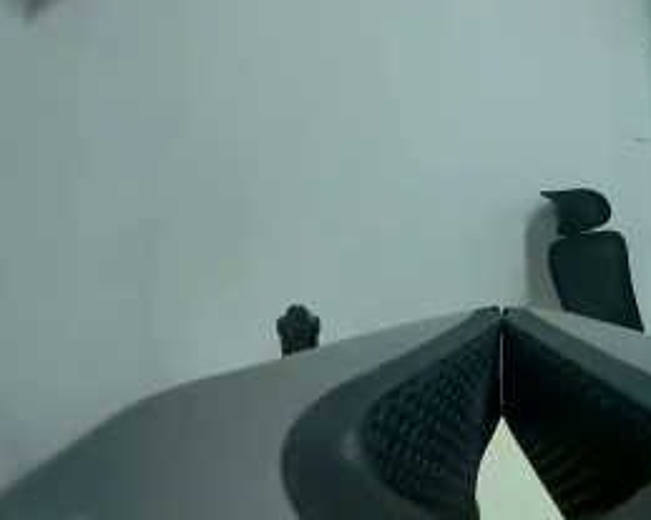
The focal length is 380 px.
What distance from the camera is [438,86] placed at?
3.875ft

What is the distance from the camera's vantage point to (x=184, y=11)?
1112 millimetres

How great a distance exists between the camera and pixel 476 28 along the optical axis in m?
1.15

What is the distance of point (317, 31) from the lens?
1.14m

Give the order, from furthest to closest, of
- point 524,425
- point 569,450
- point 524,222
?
point 524,222
point 524,425
point 569,450

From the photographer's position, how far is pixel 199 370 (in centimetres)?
127.3

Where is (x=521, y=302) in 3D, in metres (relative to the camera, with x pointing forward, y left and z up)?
(1.321, -0.694, -0.194)

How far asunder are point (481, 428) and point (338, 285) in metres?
1.16

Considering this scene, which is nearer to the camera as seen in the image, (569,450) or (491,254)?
(569,450)

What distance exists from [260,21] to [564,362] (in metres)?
1.33

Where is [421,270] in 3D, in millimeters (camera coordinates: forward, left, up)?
(1273, -305, -41)

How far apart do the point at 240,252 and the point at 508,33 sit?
123.8 centimetres

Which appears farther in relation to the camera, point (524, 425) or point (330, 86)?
point (330, 86)

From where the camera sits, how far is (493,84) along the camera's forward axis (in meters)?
1.19

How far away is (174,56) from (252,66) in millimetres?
246

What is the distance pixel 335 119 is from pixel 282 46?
0.29m

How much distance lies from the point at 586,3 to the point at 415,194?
4.068 ft

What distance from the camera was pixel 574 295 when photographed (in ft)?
3.44

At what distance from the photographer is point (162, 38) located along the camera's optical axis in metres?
1.12

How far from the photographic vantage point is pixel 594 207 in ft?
3.77

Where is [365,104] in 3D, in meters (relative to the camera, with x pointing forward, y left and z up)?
(1.182, -0.105, 0.493)

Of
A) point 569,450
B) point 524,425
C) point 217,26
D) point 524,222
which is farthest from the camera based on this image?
point 524,222

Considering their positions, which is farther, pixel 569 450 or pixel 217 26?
pixel 217 26
